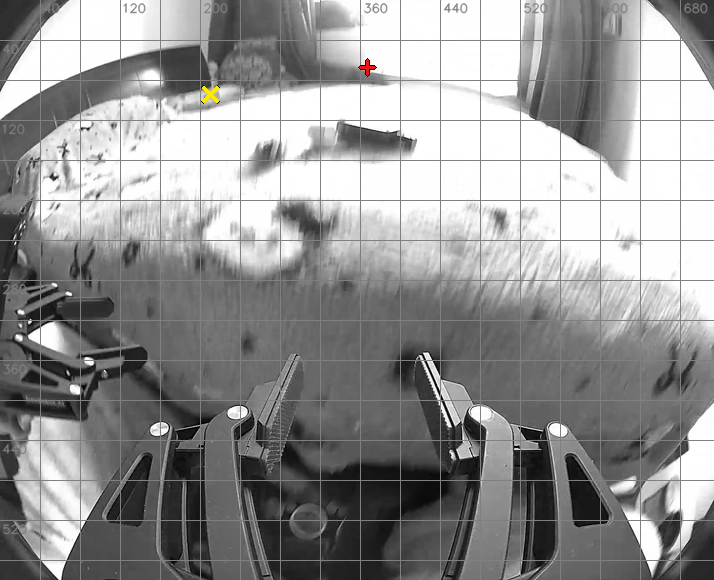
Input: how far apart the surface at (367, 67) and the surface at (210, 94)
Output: Approx. 38.6 in.
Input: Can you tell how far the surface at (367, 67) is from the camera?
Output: Approx. 52.1 in.
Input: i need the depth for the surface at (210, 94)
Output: Approx. 39.1 in.
